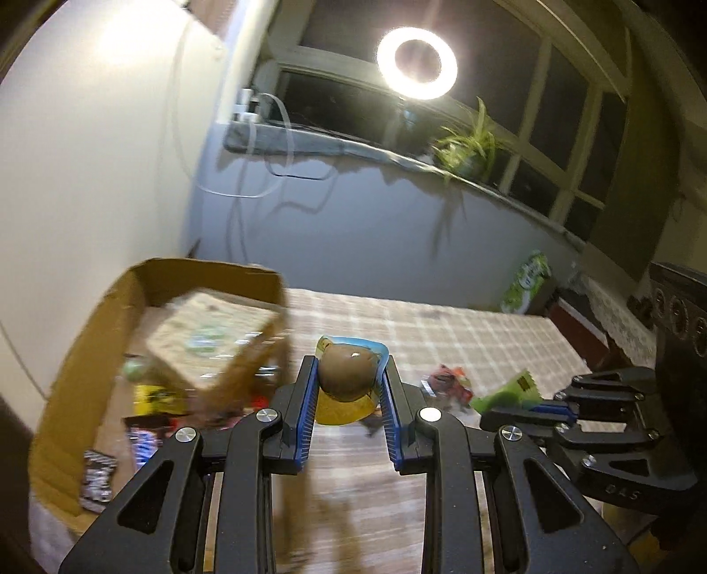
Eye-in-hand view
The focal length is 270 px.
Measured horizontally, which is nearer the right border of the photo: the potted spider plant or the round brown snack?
the potted spider plant
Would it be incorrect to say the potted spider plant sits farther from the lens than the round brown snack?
no
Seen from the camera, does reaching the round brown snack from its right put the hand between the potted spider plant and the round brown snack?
yes
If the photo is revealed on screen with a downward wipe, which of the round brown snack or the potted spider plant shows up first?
the potted spider plant
